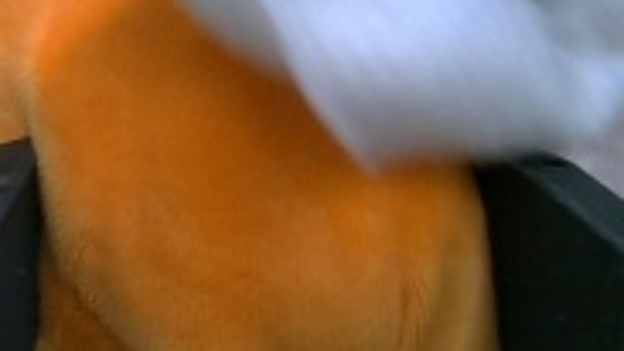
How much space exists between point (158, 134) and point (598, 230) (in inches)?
1.71

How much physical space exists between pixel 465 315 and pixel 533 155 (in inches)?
0.74

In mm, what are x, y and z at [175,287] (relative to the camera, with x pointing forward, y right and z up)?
(74, -14, -11)

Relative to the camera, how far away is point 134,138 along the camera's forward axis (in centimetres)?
7.7

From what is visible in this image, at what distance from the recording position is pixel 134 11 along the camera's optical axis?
81 millimetres

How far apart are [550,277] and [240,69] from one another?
0.125 feet

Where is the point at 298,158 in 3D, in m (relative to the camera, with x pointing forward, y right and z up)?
(0.085, -0.002, 0.002)

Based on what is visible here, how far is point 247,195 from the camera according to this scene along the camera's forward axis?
0.076 metres

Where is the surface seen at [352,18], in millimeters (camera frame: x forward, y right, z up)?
(73, 4, 15)

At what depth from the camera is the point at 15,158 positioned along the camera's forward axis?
7.8cm

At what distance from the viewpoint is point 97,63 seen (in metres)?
0.079

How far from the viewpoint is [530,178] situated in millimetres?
81

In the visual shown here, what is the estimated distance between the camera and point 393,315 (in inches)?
3.40

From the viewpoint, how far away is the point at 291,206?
79 millimetres

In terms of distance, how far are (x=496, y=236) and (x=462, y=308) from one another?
0.033 feet

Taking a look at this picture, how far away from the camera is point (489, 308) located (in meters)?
0.086
